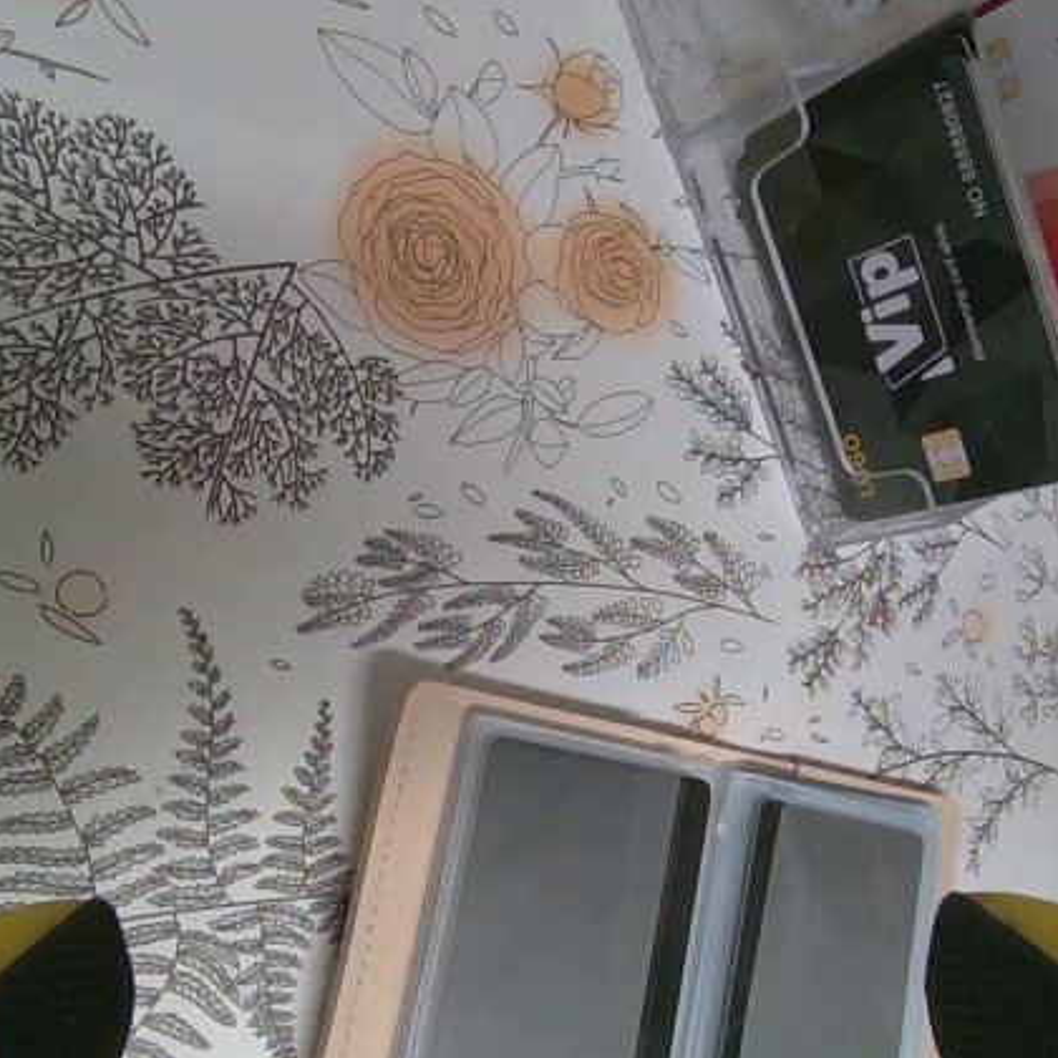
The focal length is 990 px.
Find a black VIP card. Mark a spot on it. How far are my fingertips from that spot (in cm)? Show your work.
Where the fingertips would meet: pixel (526, 942), depth: about 9.4 cm
Black VIP card: pixel (898, 243), depth: about 20.6 cm
Ahead = object depth - fingertip depth = 20.6 - 9.4 = 11.2 cm
Right of the fingertips: about 8.1 cm
Down from the fingertips: about -10.6 cm
Straight-line distance = sqrt(ahead^2 + right^2 + down^2) = sqrt(11.2^2 + 8.1^2 + (-10.6)^2) = 17.4 cm
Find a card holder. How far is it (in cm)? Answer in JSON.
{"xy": [636, 948], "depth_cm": 18.8}
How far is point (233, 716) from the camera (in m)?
0.16
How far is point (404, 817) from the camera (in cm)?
16.8
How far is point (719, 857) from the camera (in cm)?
20.0
